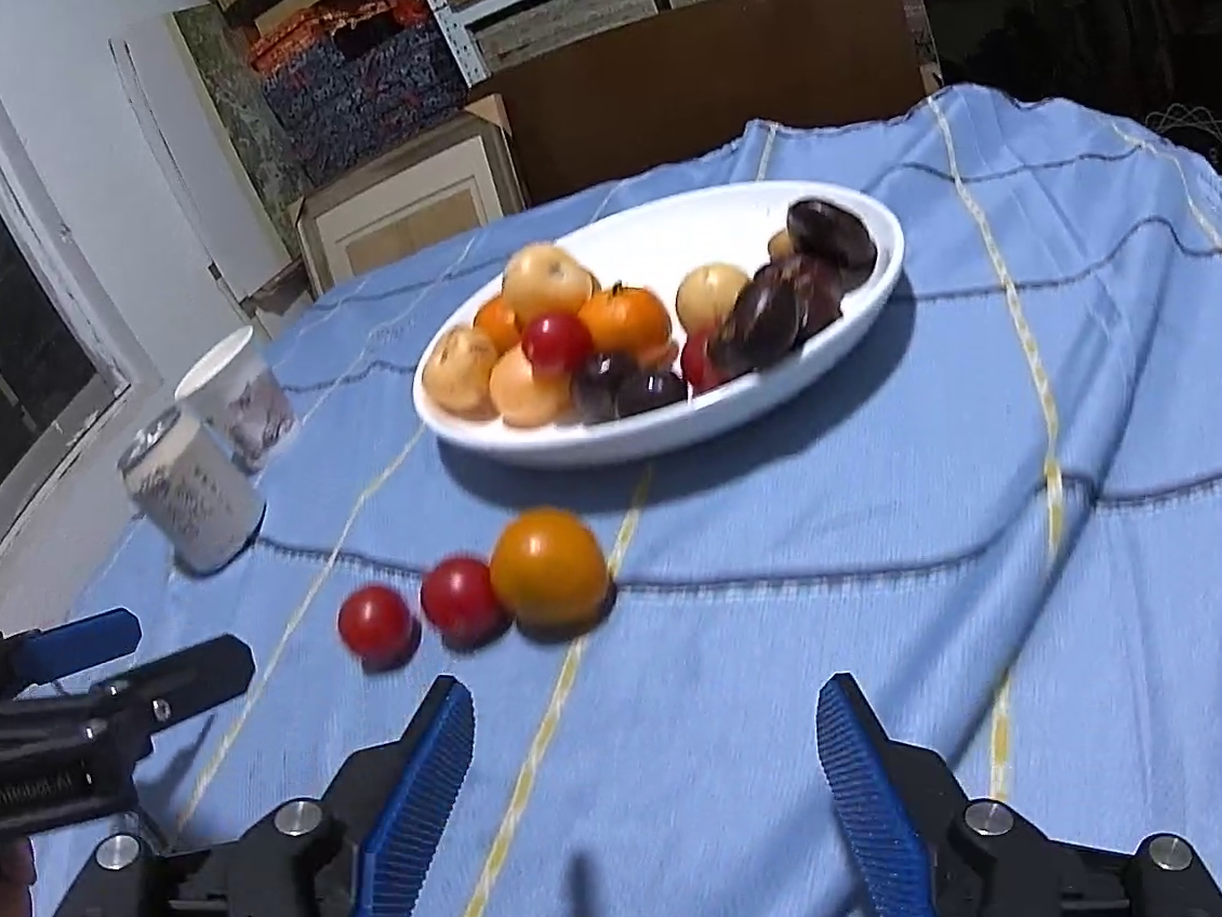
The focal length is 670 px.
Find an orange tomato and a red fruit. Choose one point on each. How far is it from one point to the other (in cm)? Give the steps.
Orange tomato: pixel (549, 568), depth ≈ 20.5 cm
Red fruit: pixel (460, 602), depth ≈ 21.6 cm
Gap across the image ≈ 3.5 cm
Depth gap = 21.6 - 20.5 = 1.1 cm
Straight-line distance = √(gap across the image² + depth gap²) = √(3.5² + 1.1²) = 3.7 cm
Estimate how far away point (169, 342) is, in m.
1.19
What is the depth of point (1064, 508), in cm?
16.0
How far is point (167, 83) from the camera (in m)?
1.02
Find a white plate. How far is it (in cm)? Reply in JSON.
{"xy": [658, 241], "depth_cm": 40.1}
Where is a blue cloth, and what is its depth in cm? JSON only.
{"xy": [1174, 509], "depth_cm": 16.2}
